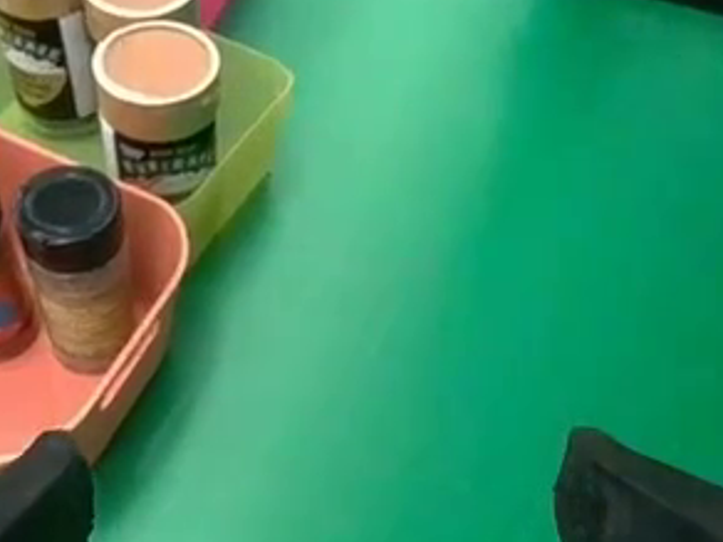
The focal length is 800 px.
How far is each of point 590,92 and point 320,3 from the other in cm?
20.0

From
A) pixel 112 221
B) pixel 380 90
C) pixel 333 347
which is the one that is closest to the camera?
pixel 112 221

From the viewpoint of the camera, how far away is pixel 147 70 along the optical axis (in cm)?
37.0

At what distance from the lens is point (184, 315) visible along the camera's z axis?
0.425 metres

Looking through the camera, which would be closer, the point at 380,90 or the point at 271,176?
the point at 271,176

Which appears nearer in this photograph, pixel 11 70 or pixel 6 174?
pixel 6 174

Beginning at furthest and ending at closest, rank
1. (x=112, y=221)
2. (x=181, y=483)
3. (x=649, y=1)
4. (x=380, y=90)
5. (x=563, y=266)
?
(x=649, y=1) → (x=380, y=90) → (x=563, y=266) → (x=181, y=483) → (x=112, y=221)

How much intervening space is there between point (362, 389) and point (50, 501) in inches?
13.22

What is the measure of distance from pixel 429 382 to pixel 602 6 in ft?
1.189

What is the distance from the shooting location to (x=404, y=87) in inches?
21.93

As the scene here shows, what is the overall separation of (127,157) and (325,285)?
5.19 inches

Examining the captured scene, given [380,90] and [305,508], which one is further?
[380,90]

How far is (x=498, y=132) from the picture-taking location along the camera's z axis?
543 mm

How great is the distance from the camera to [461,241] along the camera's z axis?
48.3 cm

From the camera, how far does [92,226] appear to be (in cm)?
31.8

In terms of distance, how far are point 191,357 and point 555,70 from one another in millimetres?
337

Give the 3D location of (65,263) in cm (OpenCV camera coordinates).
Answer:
(-12.3, -0.3, 32.1)

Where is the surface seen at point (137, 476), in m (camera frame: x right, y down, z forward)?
(-0.107, 0.098, 0.367)

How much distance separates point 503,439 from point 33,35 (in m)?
0.325

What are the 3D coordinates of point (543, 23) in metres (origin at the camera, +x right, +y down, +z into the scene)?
(0.128, -0.178, 0.619)

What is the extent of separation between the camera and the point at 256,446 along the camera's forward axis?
386 mm

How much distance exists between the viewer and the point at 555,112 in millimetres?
562

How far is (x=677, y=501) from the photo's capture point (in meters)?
0.085
